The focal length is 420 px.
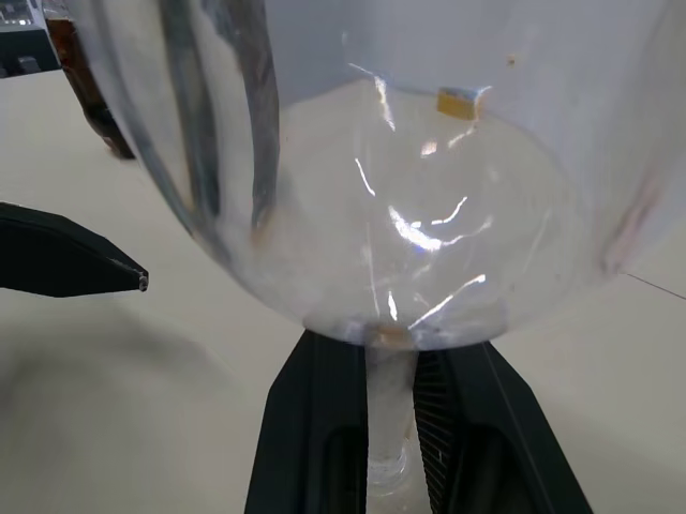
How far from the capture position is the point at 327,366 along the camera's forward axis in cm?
6.7

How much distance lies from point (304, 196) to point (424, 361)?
2.82 inches

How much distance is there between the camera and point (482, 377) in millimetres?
66

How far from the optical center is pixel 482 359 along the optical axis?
69mm

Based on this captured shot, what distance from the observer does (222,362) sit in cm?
17.1

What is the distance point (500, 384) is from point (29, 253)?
0.468 feet

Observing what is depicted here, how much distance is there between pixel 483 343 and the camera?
2.84 inches

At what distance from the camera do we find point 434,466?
6.9 centimetres

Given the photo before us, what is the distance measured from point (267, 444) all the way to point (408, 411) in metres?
0.036

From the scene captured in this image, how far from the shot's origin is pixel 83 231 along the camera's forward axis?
0.460 ft

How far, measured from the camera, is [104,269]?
13.6 centimetres

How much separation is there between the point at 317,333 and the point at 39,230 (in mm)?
109

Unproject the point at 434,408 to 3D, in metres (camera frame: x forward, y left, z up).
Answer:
(0.069, -0.016, -0.025)

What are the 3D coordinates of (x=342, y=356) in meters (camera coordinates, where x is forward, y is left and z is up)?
(0.069, -0.001, -0.016)

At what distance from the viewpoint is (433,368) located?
70 mm

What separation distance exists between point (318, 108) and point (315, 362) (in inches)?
5.47

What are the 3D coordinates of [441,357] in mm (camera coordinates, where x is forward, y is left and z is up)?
(69, -17, -16)
